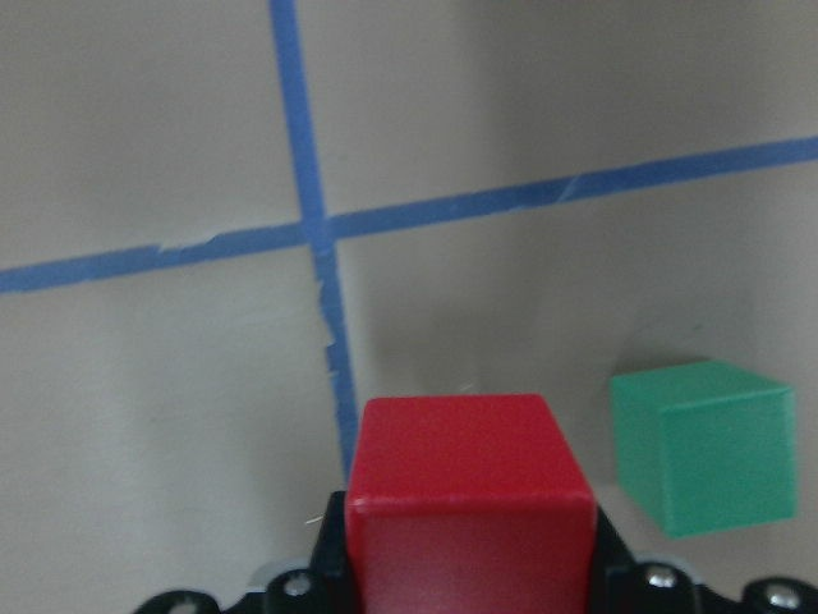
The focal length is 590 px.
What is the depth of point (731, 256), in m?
0.26
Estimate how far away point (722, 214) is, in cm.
25.6
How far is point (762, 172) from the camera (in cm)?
25.5
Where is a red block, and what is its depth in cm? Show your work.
Position in the image: (473, 505)
Edges: (347, 504), (594, 504)
Apparent size = 594 - 347 = 247 px
Physical size ≈ 4.7 cm
Distance from the camera = focal length * physical size / apparent size = 590 * 4.7 / 247 = 11.2 cm
